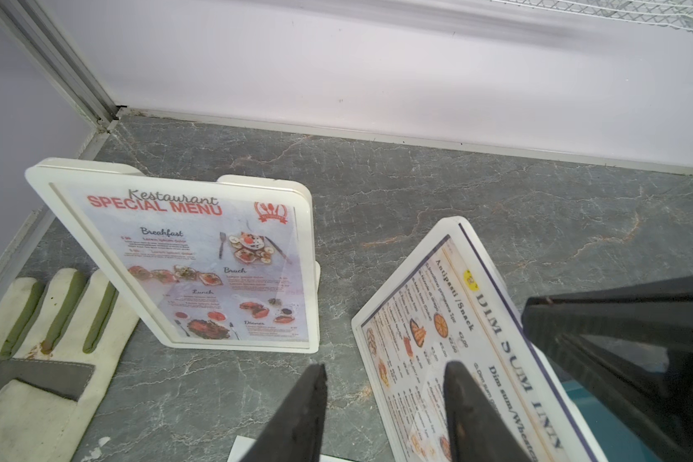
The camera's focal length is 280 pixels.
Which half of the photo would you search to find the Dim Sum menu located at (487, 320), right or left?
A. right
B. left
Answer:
A.
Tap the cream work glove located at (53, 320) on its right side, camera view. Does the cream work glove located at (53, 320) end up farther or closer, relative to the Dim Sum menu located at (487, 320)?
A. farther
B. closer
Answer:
A.
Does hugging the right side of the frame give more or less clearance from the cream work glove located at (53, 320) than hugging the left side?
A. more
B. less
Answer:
A.
